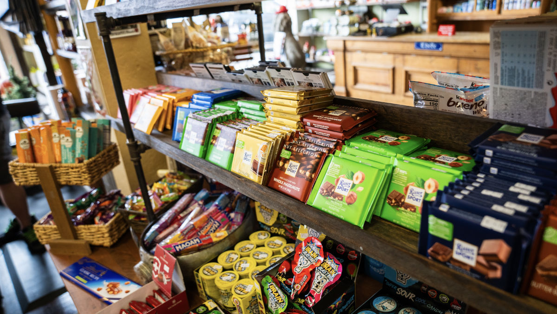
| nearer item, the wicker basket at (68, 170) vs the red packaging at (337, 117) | the red packaging |
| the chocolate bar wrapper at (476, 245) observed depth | 0.399m |
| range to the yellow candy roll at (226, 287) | 0.682m |
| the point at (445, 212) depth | 0.409m |
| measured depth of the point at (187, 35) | 1.152m |
